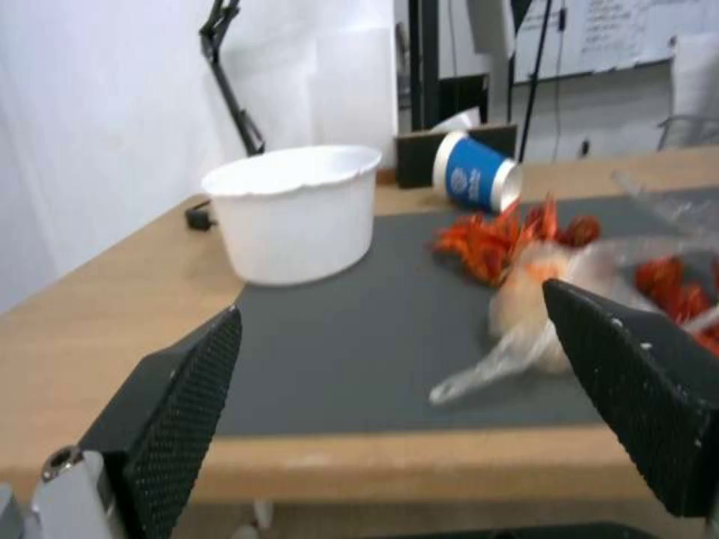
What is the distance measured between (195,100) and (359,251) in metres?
0.56

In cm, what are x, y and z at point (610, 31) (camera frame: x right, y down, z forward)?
(155.8, -113.1, 223.6)

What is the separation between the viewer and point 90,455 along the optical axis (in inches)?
2.58

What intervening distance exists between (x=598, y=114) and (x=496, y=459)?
2.99 metres

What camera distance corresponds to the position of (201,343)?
9.6cm

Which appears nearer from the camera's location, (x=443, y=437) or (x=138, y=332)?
(x=443, y=437)

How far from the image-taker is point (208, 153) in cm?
82.9

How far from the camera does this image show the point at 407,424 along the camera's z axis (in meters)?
0.24

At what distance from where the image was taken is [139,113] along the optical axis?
2.670 feet

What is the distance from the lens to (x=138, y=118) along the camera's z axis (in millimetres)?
818

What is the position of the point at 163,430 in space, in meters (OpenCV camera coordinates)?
(-0.042, 0.025, 0.077)

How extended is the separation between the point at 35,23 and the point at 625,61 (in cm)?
287.6

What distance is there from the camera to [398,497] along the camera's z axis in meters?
0.22

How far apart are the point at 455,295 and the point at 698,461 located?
305mm

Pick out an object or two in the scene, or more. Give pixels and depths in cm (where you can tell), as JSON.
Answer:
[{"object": "small clear plastic bag", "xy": [524, 317]}, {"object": "blue paper cup", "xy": [475, 171], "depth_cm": 54.0}]

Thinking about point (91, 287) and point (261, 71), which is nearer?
point (91, 287)

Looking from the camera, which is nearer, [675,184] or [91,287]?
[91,287]

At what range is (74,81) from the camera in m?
0.80
